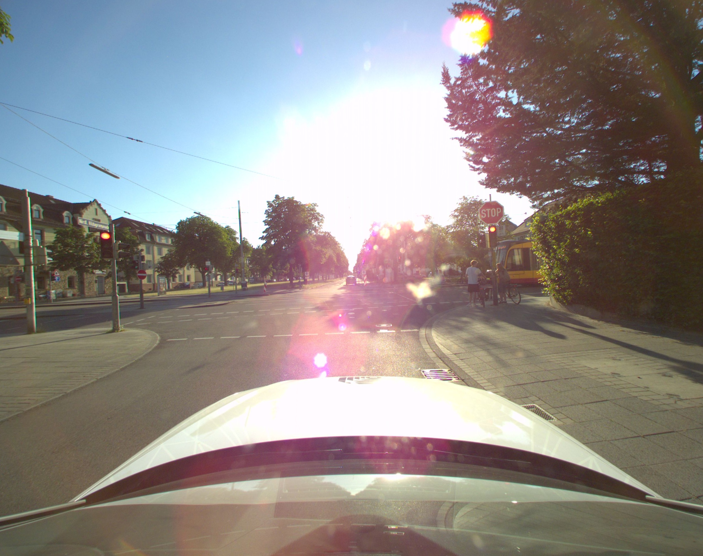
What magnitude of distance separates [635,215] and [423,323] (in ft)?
17.1

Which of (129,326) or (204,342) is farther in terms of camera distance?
(129,326)

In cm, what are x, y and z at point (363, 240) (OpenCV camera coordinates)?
(162, -780, 5818)

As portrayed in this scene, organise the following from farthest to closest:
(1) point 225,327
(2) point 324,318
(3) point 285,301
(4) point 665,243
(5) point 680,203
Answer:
(3) point 285,301 → (2) point 324,318 → (1) point 225,327 → (4) point 665,243 → (5) point 680,203

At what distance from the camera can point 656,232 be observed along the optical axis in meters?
4.89

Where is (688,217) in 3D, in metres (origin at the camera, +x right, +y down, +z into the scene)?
(5.60, -0.97, 4.43)

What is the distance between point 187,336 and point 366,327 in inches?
198

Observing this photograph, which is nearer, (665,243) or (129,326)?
(665,243)

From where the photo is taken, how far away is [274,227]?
1465 inches

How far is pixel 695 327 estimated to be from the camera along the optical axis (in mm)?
4666

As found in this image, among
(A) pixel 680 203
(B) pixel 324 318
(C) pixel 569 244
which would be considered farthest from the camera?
(B) pixel 324 318

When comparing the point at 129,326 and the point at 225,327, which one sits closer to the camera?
the point at 225,327

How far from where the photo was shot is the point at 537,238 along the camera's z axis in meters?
8.64

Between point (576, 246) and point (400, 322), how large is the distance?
5.01 metres

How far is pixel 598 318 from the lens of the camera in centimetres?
654

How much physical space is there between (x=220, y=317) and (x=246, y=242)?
210 feet

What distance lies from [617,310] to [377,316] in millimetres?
6325

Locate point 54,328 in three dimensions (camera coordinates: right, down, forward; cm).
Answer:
(-1189, 201, 1037)

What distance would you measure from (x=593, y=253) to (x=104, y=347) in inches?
458

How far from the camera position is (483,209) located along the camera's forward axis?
10.3m

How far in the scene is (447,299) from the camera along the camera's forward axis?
1384cm

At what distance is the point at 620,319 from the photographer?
6.05m

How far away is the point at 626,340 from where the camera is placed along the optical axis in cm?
469
